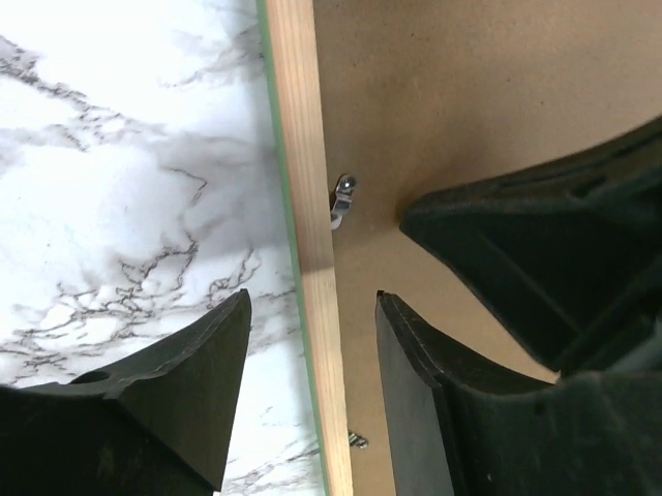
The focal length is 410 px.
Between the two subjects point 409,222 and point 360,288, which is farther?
point 360,288

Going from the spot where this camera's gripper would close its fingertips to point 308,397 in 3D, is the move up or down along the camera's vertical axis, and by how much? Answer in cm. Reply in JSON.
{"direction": "down", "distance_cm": 6.4}

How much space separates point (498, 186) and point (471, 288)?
0.040m

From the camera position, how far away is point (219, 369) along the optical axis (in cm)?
10.1

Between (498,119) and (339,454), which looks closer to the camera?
(498,119)

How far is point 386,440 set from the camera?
25.6 centimetres

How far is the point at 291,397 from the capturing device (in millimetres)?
227

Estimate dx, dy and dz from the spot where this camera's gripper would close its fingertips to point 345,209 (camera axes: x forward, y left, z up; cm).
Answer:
(1.9, -1.1, 3.7)

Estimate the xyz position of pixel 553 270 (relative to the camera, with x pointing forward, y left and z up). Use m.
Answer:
(0.124, -0.068, -0.005)

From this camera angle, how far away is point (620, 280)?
107mm

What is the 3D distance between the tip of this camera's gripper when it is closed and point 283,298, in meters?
0.049

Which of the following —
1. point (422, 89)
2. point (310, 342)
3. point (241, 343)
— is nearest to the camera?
point (241, 343)

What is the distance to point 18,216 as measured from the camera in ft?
0.468

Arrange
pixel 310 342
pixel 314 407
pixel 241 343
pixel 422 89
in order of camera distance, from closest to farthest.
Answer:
pixel 241 343 < pixel 422 89 < pixel 310 342 < pixel 314 407

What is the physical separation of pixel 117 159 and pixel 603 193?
152mm

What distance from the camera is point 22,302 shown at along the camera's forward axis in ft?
0.515

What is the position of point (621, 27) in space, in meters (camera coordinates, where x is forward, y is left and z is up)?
(0.172, -0.123, 0.097)

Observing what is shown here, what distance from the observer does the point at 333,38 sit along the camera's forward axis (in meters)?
0.138

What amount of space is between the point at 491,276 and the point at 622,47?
12.5 cm

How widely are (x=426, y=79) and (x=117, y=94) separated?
0.111 m

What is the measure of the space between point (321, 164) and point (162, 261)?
78 millimetres

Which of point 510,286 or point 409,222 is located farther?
point 409,222

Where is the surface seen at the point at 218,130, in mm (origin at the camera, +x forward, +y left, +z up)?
(151, 43, 46)

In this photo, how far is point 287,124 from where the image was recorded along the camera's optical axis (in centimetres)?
13.9

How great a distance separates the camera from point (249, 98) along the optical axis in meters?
0.149

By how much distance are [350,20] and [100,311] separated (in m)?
0.150

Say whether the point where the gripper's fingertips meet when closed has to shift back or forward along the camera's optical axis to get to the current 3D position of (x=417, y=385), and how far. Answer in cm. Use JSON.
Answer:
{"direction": "back", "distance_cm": 6.9}
